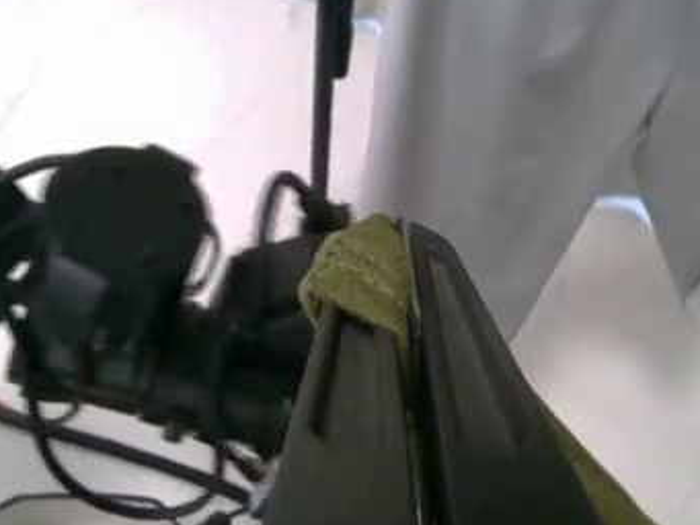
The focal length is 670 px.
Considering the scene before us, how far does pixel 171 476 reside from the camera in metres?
0.934

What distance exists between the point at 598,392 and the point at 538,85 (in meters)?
0.678

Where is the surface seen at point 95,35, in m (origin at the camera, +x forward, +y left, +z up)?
(1.562, 0.607, 0.543)

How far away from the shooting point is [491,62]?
20.70 inches

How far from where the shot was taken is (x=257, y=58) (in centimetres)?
156.8

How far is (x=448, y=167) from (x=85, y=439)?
672 mm

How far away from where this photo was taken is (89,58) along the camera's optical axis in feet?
4.951

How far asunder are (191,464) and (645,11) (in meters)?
0.795

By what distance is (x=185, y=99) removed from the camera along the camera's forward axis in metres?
1.448

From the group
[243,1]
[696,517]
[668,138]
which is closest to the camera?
[668,138]

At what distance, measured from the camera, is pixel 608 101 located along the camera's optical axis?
0.558 meters

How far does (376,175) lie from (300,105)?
931mm

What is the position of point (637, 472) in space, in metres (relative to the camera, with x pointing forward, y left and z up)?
(0.987, -0.426, -0.311)

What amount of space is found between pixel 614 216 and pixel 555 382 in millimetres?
421

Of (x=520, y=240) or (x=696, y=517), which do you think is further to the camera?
(x=696, y=517)

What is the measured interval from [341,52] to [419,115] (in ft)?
0.949

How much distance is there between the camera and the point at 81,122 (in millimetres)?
1376

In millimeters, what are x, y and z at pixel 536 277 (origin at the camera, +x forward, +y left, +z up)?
(684, -191, -15)

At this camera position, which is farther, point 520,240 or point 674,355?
point 674,355

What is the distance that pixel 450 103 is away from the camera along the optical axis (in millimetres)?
552

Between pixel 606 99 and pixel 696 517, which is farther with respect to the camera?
pixel 696 517

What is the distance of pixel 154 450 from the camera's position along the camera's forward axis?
959 mm

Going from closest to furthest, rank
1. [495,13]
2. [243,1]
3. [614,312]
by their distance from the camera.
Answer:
[495,13], [614,312], [243,1]
